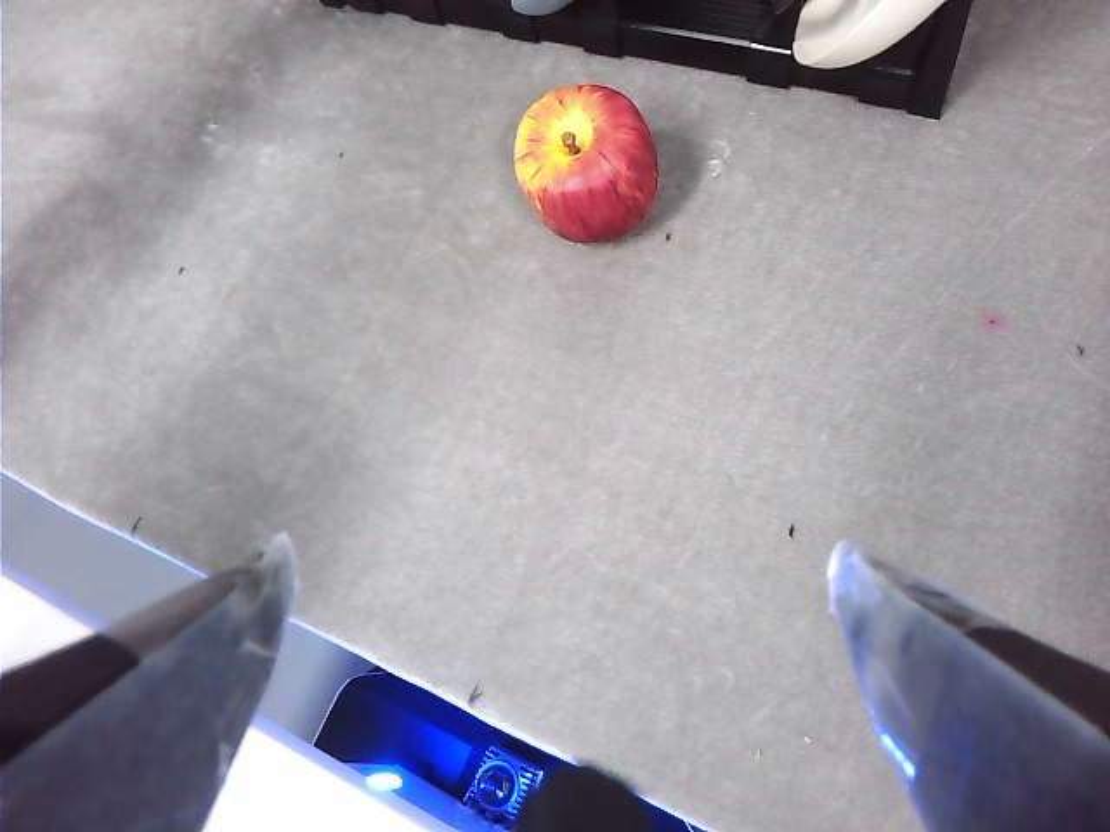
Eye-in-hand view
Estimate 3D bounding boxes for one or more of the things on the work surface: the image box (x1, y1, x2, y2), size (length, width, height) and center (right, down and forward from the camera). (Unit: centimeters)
1. red apple: [515, 85, 657, 243], [6.5, 5.7, 6.5], [2.0, -11.9, 39.5] cm

